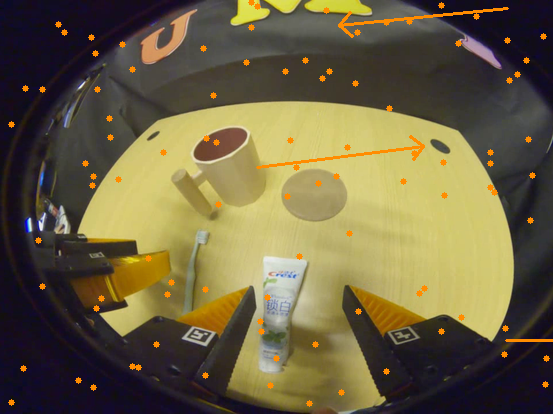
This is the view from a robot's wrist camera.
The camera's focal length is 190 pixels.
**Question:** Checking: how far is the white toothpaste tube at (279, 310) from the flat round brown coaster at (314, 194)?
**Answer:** 164 mm

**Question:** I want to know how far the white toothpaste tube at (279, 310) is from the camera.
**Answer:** 152 mm

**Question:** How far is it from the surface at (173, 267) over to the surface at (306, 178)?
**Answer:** 237 mm

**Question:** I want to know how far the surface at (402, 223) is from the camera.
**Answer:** 193 mm

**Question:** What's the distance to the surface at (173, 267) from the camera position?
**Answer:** 216 mm

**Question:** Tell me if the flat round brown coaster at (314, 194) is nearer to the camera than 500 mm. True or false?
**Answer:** true

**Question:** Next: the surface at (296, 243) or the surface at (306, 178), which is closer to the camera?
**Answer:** the surface at (296, 243)

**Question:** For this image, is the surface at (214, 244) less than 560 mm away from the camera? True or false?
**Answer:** true

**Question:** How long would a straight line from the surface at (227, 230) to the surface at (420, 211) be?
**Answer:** 265 mm

